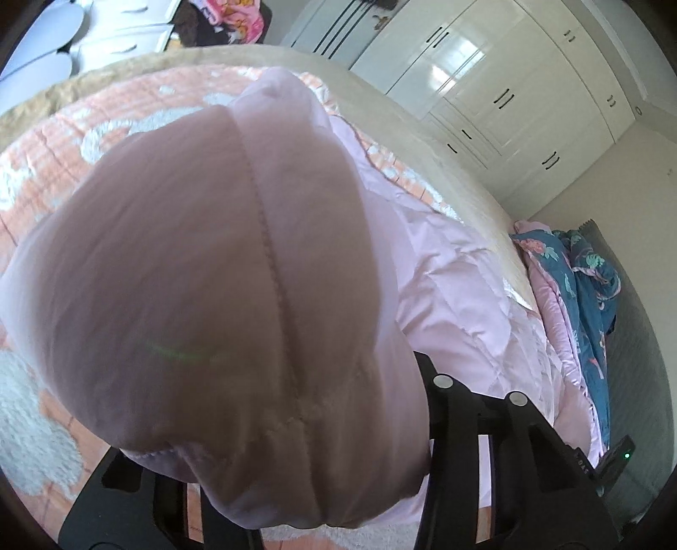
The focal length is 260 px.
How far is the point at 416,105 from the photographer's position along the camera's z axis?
6.254ft

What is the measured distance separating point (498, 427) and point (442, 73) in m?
2.477

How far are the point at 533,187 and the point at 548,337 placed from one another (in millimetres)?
2123

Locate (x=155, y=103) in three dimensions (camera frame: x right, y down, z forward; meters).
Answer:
(-0.225, -0.205, 0.211)

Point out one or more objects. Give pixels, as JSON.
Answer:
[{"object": "orange-and-white blanket", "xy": [47, 161]}, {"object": "pink quilted jacket", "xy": [457, 305]}]

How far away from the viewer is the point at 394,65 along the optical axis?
169.6 cm

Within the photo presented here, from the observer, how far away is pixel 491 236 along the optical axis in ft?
2.527

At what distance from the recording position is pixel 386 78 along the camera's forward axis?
1.795 meters

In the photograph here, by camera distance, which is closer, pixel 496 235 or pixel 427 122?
pixel 496 235

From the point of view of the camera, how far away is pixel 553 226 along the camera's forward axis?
1922mm

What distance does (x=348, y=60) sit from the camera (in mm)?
2096

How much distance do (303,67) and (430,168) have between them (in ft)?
1.726

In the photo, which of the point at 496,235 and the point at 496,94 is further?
the point at 496,94

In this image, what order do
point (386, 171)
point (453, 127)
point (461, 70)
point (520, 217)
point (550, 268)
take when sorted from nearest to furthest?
1. point (386, 171)
2. point (550, 268)
3. point (461, 70)
4. point (453, 127)
5. point (520, 217)

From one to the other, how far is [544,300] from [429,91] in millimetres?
1951

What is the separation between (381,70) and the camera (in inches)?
69.07

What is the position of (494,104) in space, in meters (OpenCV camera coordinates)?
(1.380, -1.461, 1.654)

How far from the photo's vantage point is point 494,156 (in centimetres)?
198.1
